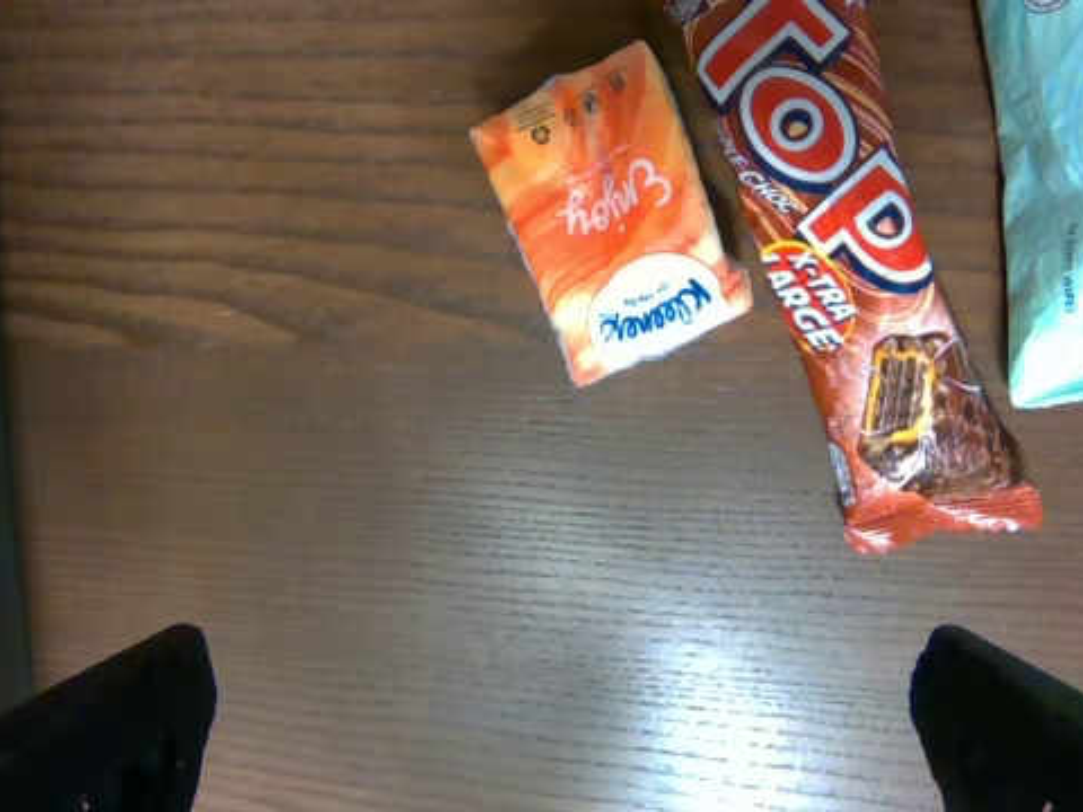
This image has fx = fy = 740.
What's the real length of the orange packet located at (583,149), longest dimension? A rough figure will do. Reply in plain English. At full length, the orange packet located at (583,149) measures close to 75 mm.
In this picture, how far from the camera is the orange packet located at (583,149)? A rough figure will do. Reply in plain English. The camera is separated from the orange packet located at (583,149) by 183 mm.
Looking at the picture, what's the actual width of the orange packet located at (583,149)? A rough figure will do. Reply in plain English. The width across the orange packet located at (583,149) works out to 48 mm.
